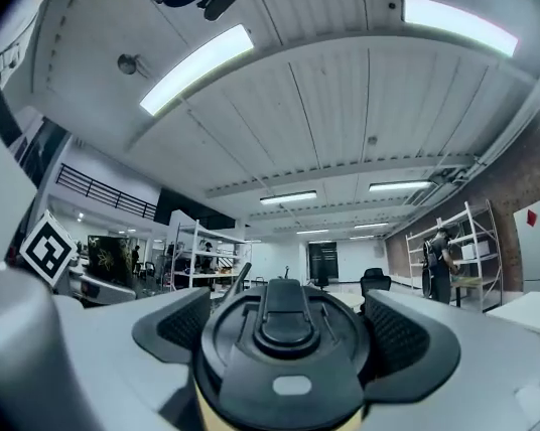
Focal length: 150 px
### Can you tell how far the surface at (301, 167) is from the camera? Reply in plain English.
I'd say 2.39 m.

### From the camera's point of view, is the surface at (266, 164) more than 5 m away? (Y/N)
N

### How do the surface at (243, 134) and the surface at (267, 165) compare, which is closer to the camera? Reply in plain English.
The surface at (243, 134) is nearer the lens.

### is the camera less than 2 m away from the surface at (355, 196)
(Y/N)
N

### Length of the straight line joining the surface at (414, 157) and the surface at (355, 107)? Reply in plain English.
roughly 1.46 m

